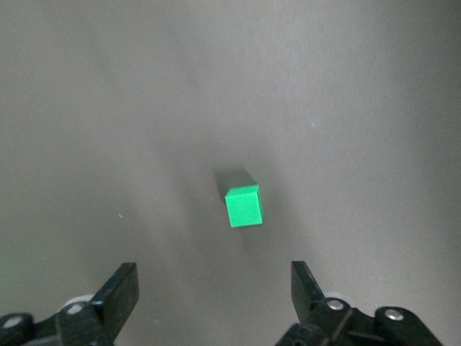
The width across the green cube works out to 37 mm.
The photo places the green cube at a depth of 300 mm.
